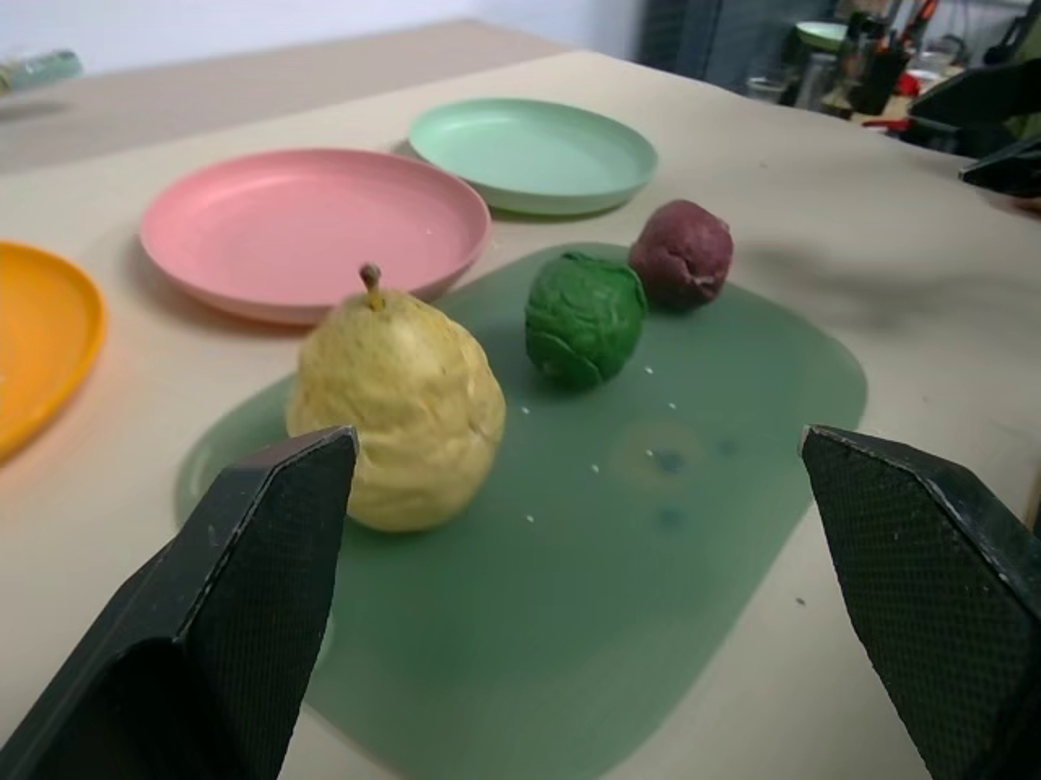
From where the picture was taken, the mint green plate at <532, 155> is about 51.5 cm away.
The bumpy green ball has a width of 5.1 cm.
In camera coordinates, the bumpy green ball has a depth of 26.6 cm.
